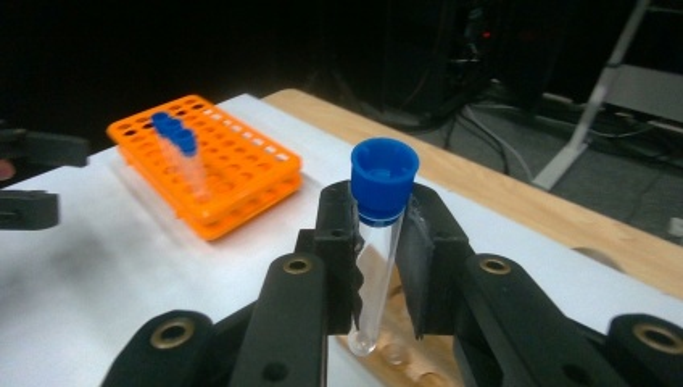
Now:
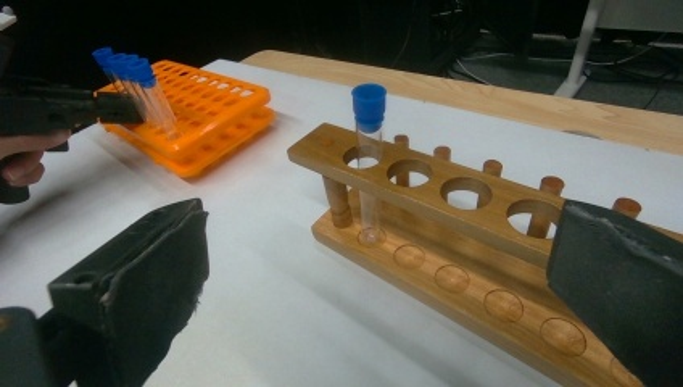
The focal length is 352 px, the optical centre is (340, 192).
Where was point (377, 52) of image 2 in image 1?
[392, 88]
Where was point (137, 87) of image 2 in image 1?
[178, 153]
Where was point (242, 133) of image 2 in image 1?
[270, 197]
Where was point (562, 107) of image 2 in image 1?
[582, 219]
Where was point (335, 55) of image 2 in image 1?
[350, 83]
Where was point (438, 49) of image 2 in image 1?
[451, 93]
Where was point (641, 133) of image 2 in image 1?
[657, 265]
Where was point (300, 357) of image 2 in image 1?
out of view
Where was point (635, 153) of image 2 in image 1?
[654, 296]
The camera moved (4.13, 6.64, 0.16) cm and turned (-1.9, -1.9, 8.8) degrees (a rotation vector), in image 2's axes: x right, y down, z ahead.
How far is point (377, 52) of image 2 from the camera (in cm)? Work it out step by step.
Match in image 1: (392, 88)
Lens distortion: small
With the camera's turn undone = (392, 88) rotated by (1.9, 1.9, -8.8) degrees = (387, 67)
Parallax in y = 67 - 52 = 15 px
Pixels from centre = 67 - 192 = -125 px
Depth = (focal length * move down - pixels from centre * move ahead) / parallax = (352 * 6.64 - (-125) * 0.16) / 15 = (2337.28 - (-20)) / 15 = 2357.28 / 15 = 157.2 cm
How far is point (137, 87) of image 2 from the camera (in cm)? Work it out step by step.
Match in image 1: (178, 153)
Lens distortion: small
With the camera's turn undone = (178, 153) rotated by (1.9, 1.9, -8.8) degrees = (187, 166)
Parallax in y = 166 - 87 = 79 px
Pixels from centre = 166 - 192 = -26 px
Depth = (focal length * move down - pixels from centre * move ahead) / parallax = (352 * 6.64 - (-26) * 0.16) / 79 = (2337.28 - (-4.16)) / 79 = 2341.44 / 79 = 29.6 cm
